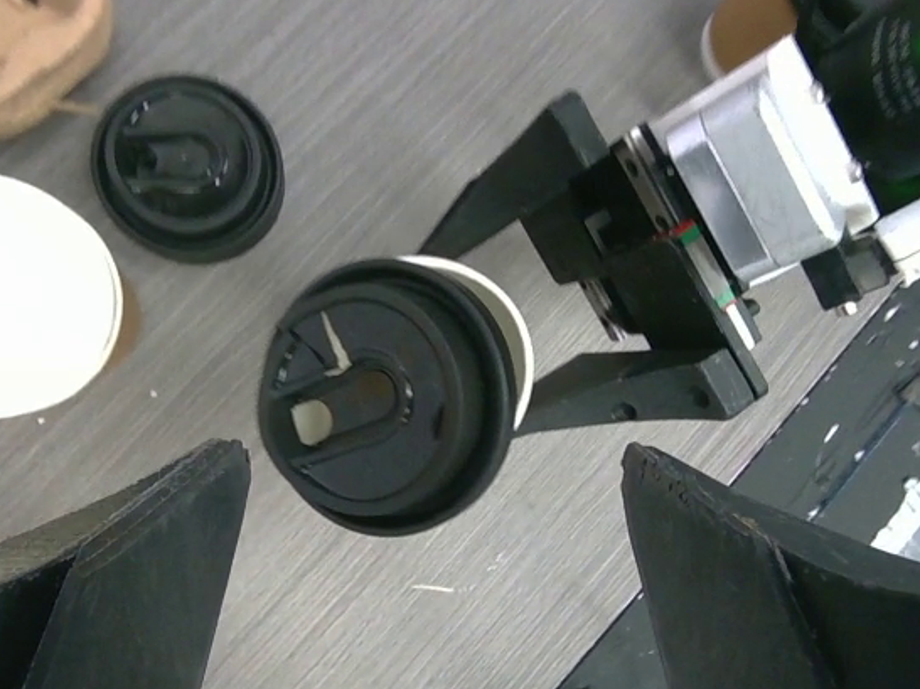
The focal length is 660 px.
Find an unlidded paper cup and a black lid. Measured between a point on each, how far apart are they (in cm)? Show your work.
Unlidded paper cup: pixel (14, 282), depth ≈ 23.8 cm
Black lid: pixel (186, 159), depth ≈ 31.3 cm
Gap in the image plane ≈ 7.6 cm
Depth gap = 31.3 - 23.8 = 7.5 cm
Straight-line distance = sqrt(gap in the image plane^2 + depth gap^2) = sqrt(7.6^2 + 7.5^2) = 10.7 cm
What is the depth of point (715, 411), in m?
0.21
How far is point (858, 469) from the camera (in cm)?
43.6
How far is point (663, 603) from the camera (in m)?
0.12
